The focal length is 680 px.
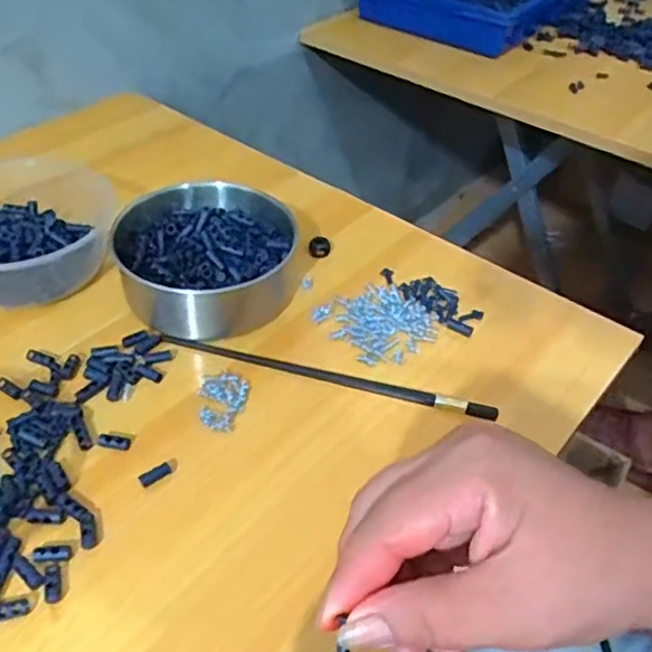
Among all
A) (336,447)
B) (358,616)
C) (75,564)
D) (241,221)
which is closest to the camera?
(358,616)

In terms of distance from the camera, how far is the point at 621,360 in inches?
18.54

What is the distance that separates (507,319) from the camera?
1.641 feet

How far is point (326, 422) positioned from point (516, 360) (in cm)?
14.5

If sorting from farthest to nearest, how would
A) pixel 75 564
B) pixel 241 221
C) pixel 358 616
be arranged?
pixel 241 221 > pixel 75 564 > pixel 358 616

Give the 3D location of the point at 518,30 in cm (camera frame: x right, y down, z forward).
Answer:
(22.7, -34.9, 80.5)

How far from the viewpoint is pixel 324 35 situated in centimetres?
79.4

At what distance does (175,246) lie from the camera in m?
0.501

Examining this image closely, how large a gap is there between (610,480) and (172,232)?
56.5cm

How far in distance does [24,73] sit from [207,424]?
0.415 meters

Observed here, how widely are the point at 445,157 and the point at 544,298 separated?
2.412 feet

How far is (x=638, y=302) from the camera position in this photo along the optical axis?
45.84 inches

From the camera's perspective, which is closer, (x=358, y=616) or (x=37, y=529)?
(x=358, y=616)

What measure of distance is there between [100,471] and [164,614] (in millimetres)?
94

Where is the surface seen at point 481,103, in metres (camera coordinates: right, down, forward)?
(0.173, -0.248, 0.759)

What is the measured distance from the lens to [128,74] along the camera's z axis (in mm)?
701

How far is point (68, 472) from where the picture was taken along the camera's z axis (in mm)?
382

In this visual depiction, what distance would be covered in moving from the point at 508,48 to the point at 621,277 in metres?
0.514

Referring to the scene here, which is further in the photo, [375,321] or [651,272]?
[651,272]

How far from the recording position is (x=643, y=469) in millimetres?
948

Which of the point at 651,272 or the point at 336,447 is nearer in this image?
the point at 336,447

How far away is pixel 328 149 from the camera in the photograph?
962 millimetres

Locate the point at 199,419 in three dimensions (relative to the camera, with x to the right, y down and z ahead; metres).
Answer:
(-0.078, 0.058, 0.416)
